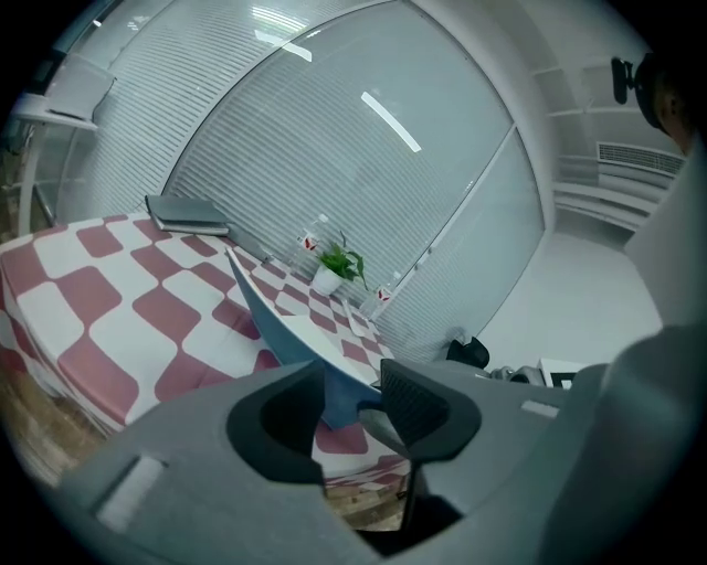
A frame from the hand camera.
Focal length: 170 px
estimated depth of point (455,242): 823 mm
3D distance between point (266,380) and point (425,150): 903 mm
additional distance point (470,353) beyond point (425,150): 521 mm
